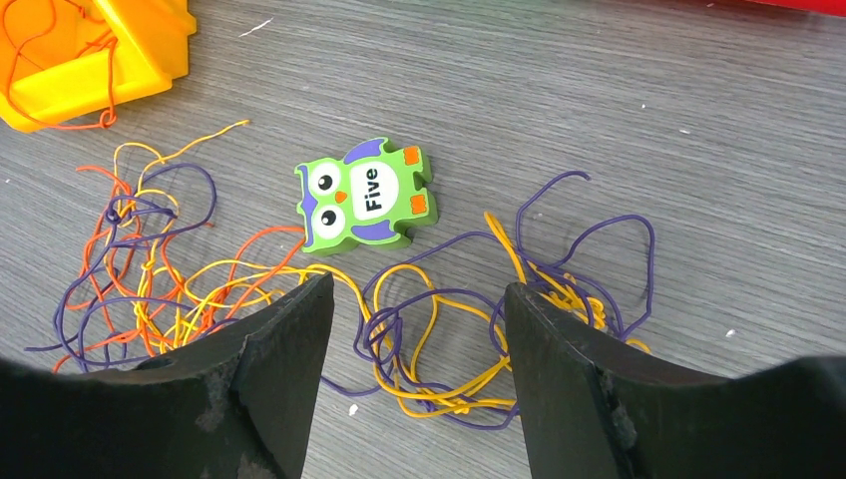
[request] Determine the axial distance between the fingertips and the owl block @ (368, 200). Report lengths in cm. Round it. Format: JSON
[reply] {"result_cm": 7}
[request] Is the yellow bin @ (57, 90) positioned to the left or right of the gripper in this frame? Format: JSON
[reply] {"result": "left"}
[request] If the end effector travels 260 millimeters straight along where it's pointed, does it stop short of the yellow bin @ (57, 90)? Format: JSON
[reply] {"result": false}
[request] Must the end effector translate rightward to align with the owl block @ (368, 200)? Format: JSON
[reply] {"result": false}
